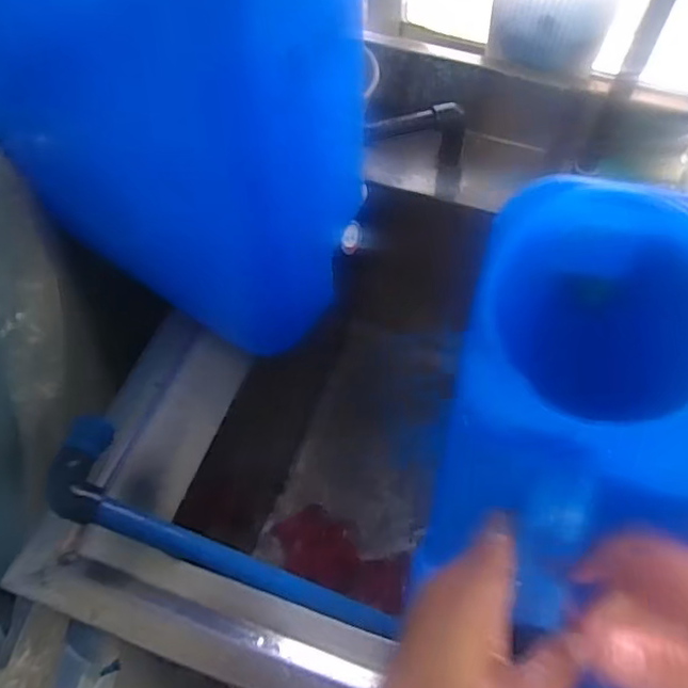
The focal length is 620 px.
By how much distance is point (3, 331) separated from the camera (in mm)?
622

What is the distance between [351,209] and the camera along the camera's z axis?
1.707 ft

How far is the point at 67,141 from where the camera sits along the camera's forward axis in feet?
1.488

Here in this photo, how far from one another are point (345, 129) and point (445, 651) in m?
0.315

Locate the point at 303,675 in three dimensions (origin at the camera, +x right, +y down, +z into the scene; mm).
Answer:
(-26, 228, 488)

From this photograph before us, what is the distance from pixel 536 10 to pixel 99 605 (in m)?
0.655

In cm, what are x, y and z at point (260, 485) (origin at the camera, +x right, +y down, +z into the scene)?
(-10.3, 17.2, 84.7)

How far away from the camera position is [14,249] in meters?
0.583

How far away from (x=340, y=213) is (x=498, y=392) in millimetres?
225

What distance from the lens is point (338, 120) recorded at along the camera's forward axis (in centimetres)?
40.0

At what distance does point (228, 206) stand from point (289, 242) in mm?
59

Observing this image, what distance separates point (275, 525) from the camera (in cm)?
87.1

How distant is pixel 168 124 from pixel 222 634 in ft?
1.196

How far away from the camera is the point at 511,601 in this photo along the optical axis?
0.305 meters

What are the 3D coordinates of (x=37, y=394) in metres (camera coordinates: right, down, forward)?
(-0.298, 0.041, 0.649)

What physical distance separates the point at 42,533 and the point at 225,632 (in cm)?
16.7

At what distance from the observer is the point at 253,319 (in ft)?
1.715

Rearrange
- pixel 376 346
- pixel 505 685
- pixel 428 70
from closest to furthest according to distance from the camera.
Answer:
pixel 505 685, pixel 428 70, pixel 376 346

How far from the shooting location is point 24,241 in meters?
0.582

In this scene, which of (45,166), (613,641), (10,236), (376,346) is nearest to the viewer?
(613,641)

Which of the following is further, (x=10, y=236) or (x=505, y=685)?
(x=10, y=236)

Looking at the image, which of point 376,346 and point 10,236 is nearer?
point 10,236

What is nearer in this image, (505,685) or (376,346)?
(505,685)
